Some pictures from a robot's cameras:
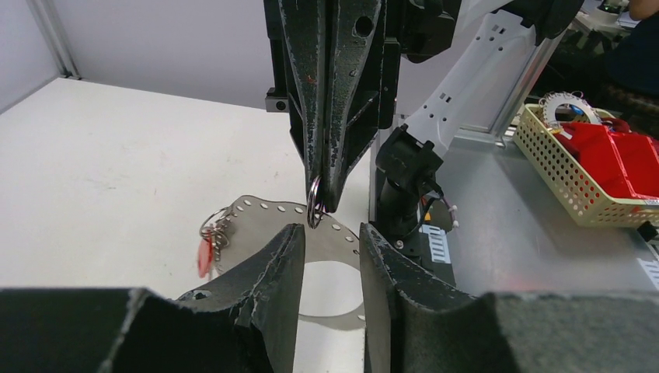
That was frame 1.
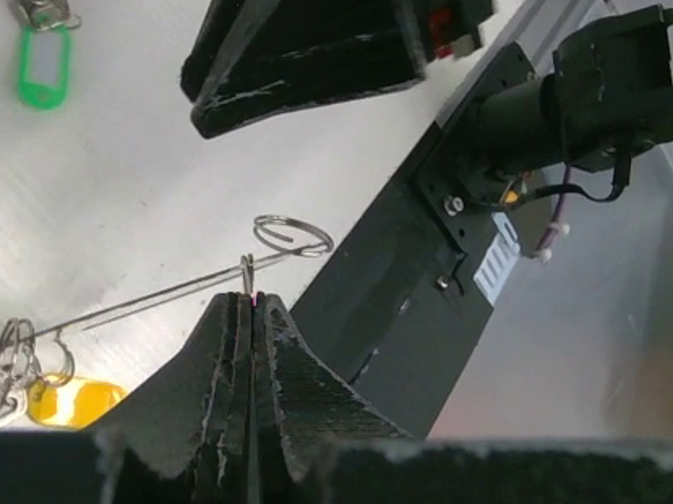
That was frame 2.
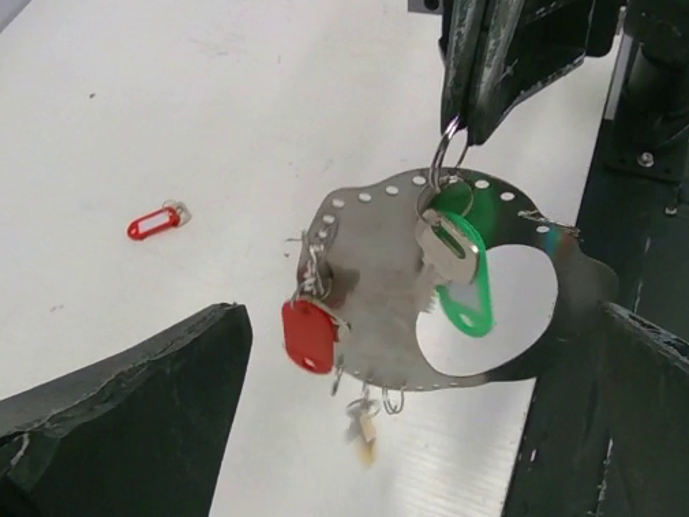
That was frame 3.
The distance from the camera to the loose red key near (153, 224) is 56.7cm.
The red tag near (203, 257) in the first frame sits 45.8cm from the camera.
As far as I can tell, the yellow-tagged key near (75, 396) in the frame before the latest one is 29.5cm from the camera.
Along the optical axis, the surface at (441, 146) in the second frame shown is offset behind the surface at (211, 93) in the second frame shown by 26.6cm.
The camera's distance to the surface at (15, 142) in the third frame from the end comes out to 56.9cm.
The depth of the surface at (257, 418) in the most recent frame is 46.8cm.
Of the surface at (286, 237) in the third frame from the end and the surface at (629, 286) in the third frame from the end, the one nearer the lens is the surface at (286, 237) in the third frame from the end.
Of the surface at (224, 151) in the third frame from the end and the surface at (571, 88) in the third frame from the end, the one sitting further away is the surface at (571, 88) in the third frame from the end.
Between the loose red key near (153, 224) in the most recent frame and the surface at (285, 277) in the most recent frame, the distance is 14.1cm.
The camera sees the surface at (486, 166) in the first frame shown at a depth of 67.8cm.
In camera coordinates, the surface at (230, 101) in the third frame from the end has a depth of 80.2cm.
